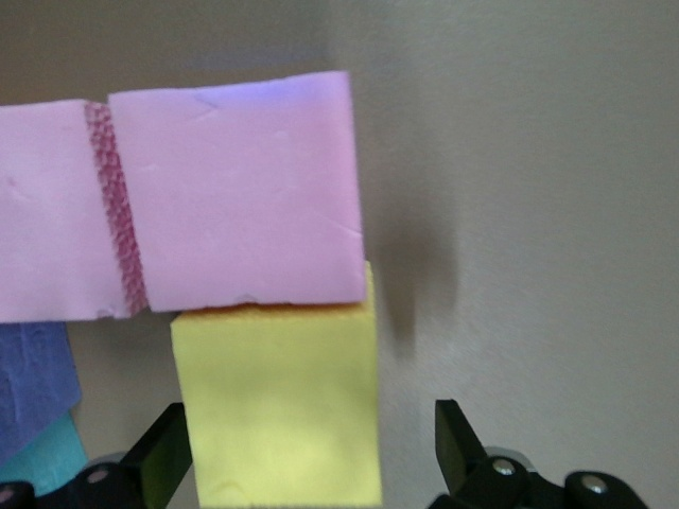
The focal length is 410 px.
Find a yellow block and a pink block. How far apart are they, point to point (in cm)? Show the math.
Yellow block: pixel (279, 379), depth ≈ 11.3 cm
Pink block: pixel (241, 170), depth ≈ 10.4 cm
Gap in the image plane ≈ 5.6 cm
Depth gap = 11.3 - 10.4 = 0.9 cm
Total distance = sqrt(gap in the image plane^2 + depth gap^2) = sqrt(5.6^2 + 0.9^2) = 5.7 cm
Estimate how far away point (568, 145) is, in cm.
15.7
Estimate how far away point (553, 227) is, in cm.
16.4
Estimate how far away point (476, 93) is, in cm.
15.4
